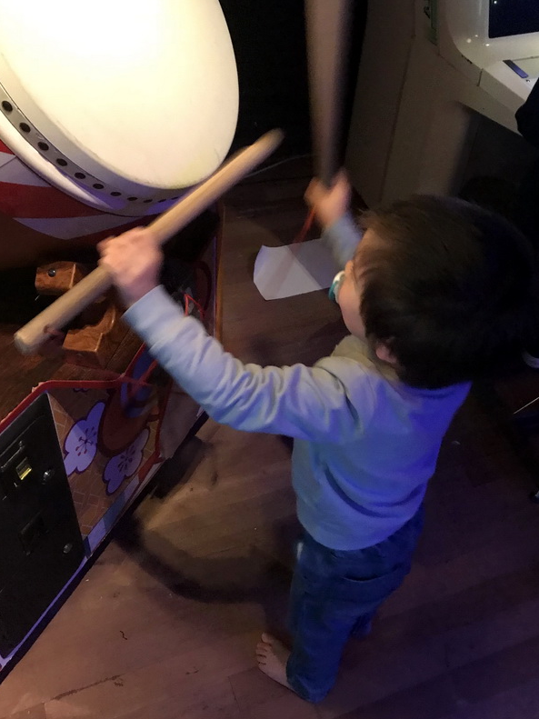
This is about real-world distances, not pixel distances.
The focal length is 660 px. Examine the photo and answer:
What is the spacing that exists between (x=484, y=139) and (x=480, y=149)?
27 millimetres

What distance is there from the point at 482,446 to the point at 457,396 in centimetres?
82

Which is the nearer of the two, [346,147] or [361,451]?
[361,451]

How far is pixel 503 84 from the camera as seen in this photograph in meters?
1.19

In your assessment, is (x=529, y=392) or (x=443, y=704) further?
(x=529, y=392)

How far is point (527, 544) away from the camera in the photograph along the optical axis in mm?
1297

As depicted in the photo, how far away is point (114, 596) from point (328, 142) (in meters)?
0.84

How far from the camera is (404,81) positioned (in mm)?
1598

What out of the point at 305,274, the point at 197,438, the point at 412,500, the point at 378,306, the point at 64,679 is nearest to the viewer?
the point at 378,306

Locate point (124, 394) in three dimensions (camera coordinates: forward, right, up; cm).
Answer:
(99, -22, -5)

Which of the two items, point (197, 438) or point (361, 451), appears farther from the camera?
point (197, 438)

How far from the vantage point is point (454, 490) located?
1.37m

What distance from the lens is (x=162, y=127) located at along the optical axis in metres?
0.71

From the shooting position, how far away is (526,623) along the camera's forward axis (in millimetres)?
1196

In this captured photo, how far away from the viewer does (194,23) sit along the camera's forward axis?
0.76 metres

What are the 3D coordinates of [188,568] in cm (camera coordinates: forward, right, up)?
(121, -15, -38)

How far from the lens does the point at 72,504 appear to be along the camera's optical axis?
1.00 metres

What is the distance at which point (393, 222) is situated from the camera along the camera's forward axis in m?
0.60

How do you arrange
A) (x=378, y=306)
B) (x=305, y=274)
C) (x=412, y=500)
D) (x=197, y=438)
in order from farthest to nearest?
(x=305, y=274)
(x=197, y=438)
(x=412, y=500)
(x=378, y=306)

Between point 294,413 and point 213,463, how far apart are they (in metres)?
0.78

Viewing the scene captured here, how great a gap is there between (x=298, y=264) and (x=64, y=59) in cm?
120

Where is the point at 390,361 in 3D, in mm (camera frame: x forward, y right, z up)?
(623, 115, -2)

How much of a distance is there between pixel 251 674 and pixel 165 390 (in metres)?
0.50
